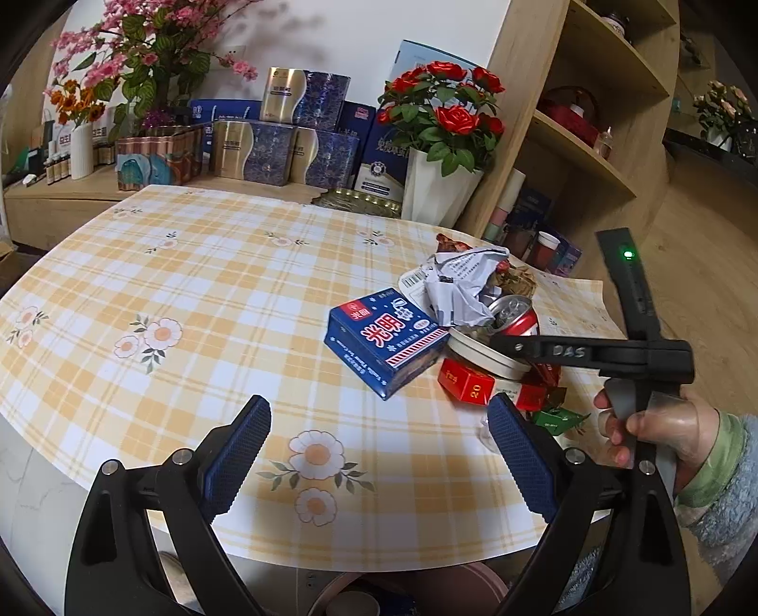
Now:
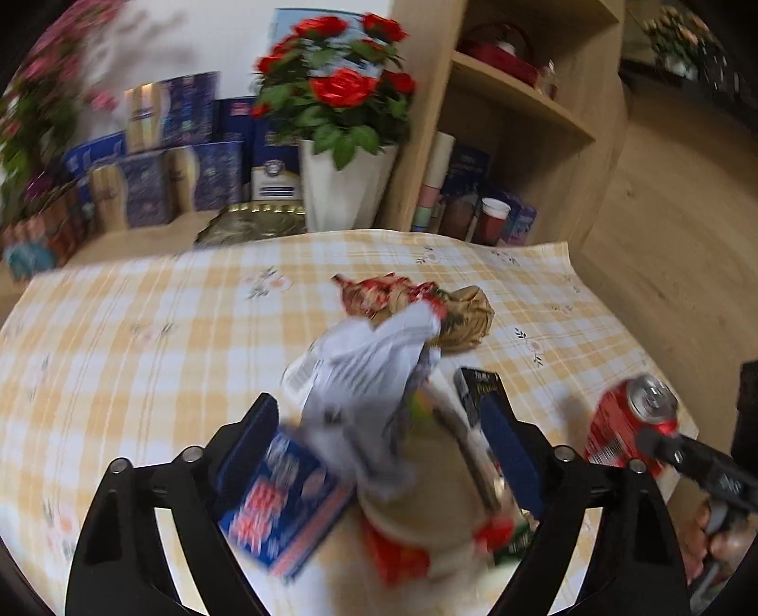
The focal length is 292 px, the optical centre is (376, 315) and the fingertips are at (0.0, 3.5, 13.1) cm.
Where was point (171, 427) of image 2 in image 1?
[302, 291]
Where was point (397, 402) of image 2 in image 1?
[481, 286]
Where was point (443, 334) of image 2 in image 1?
[504, 281]
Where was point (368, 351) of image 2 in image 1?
[469, 255]
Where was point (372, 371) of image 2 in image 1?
[471, 265]
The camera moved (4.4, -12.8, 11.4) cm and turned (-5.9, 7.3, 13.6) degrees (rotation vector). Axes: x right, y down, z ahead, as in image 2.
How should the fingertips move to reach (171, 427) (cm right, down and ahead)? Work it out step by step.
Match in image 1: (302, 291)
Lens distortion: too large to triangulate
Depth by eye ≈ 18.8 cm
Right of the camera ≈ -17.4 cm
Down from the camera ≈ 9.5 cm
Offset = (right, down, depth) - fingertips = (-17.4, 9.5, 18.8) - (0.0, 3.5, 13.1) = (-17.4, 6.0, 5.7) cm
Between the fingers? no
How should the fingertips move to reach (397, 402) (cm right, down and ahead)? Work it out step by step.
Match in image 1: (481, 286)
Lens distortion: small
Without the rotation = (481, 286) rotated by (5.9, -7.3, -13.6) degrees = (430, 238)
Shift in y = 238 - 402 = -164 px
Pixels from centre = 238 - 315 = -77 px
Depth = (focal length * move down - pixels from centre * move ahead) / shift = (292 * (-12.8) - (-77) * 11.4) / (-164) = (-3737.6 - (-877.8)) / (-164) = -2859.8 / (-164) = 17.4 cm
Right of the camera = (x - centre x) * depth / focal length = (397 - 376) * 17.4 / 292 = 1.3 cm
Down from the camera = (y - centre y) * depth / focal length = (402 - 315) * 17.4 / 292 = 5.2 cm
Offset = (right, down, depth) - fingertips = (1.3, 5.2, 17.4) - (0.0, 3.5, 13.1) = (1.3, 1.7, 4.3) cm
Between the fingers? no
